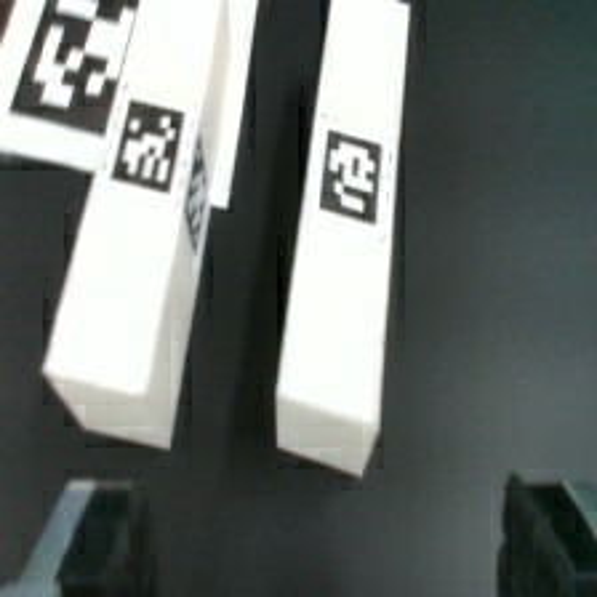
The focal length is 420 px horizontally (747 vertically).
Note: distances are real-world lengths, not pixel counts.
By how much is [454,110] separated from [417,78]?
0.063ft

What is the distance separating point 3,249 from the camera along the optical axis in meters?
0.166

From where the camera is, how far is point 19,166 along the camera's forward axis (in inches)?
6.95

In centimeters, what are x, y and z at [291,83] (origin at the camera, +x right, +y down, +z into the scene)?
(-0.5, -5.5, 19.5)

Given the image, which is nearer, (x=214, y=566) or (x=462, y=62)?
(x=214, y=566)

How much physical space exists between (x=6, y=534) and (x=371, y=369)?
12.3 centimetres

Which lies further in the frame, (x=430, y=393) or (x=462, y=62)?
(x=462, y=62)

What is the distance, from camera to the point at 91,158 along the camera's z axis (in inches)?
7.05

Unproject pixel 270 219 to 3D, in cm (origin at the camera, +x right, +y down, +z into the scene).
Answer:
(-1.3, -1.7, 17.5)

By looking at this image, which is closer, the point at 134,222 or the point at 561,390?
the point at 134,222

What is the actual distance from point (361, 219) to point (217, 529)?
7.6 centimetres

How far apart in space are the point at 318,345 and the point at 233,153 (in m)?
0.078

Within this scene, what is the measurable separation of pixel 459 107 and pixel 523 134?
0.029m

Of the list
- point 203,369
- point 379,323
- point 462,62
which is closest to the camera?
point 379,323

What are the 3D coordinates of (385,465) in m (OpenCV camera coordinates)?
(0.029, 0.034, 0.150)

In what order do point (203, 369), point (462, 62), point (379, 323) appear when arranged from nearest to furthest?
point (379, 323)
point (203, 369)
point (462, 62)

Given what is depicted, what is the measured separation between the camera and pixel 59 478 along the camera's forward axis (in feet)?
0.472

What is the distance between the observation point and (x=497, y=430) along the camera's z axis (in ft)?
0.510

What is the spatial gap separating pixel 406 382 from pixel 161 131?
10.3 cm

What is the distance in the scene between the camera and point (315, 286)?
13.3 centimetres

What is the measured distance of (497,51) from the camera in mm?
206

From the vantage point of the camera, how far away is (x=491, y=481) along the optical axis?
0.150 metres

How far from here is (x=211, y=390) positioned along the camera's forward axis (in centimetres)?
15.5
